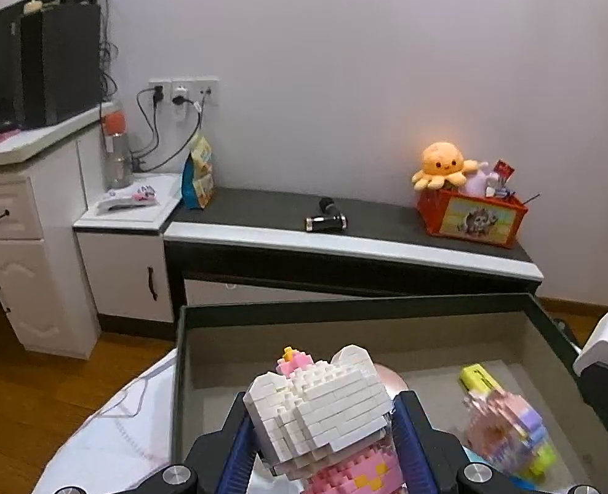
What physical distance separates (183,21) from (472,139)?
3.482 feet

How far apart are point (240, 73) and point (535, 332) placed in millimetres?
1161

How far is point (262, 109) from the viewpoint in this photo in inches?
47.68

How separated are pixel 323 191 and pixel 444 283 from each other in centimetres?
53.7

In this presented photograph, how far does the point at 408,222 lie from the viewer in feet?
4.054

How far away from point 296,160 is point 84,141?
0.711 m

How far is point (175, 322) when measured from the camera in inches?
46.61

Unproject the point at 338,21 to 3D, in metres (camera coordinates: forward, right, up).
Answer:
(1.055, 0.097, 0.724)

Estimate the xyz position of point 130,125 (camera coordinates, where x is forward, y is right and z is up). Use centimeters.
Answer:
(121.1, -61.4, 45.0)

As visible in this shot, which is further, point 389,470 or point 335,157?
point 335,157

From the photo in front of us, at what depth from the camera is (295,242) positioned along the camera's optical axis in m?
1.041

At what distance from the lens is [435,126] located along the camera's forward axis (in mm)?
1212

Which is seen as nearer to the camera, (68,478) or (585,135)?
(68,478)

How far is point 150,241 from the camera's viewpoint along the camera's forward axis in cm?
102.0

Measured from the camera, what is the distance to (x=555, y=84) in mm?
1079

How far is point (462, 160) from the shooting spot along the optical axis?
43.39 inches

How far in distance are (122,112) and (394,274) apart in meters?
1.072

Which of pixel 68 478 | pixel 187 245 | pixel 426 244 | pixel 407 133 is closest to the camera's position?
pixel 68 478

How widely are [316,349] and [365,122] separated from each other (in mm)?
1095

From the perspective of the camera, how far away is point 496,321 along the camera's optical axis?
0.286 metres

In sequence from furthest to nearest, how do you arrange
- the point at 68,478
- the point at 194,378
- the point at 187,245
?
the point at 187,245
the point at 194,378
the point at 68,478

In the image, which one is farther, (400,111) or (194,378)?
(400,111)

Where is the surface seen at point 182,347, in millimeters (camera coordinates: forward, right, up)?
(208, -72, -57)
